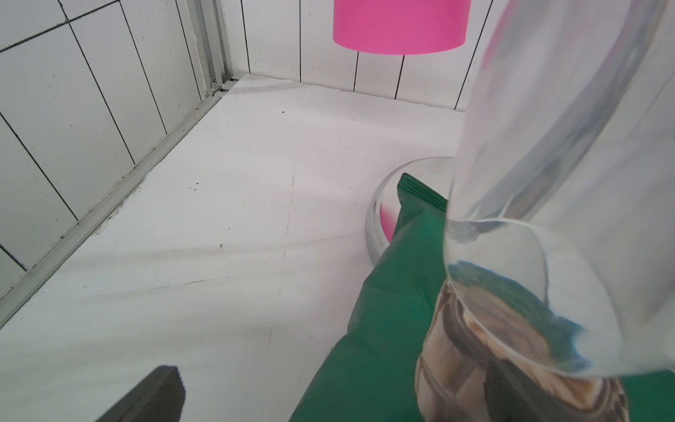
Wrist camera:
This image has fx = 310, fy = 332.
Estimate the real-world distance between the surface at x=203, y=230 and the surface at x=387, y=89. Give it in cm. A rough figure will do. Reply in plain English. Taking depth into account, the surface at x=203, y=230 and the surface at x=387, y=89 are 26 centimetres apart.
Depth reading at the surface at x=4, y=407? Give it in cm. A rough figure will do. Reply in plain English. The estimated depth of the surface at x=4, y=407 from the camera is 16 centimetres.
Please verify whether the lens is less than 17 centimetres from the surface at x=387, y=89. Answer yes or no. no
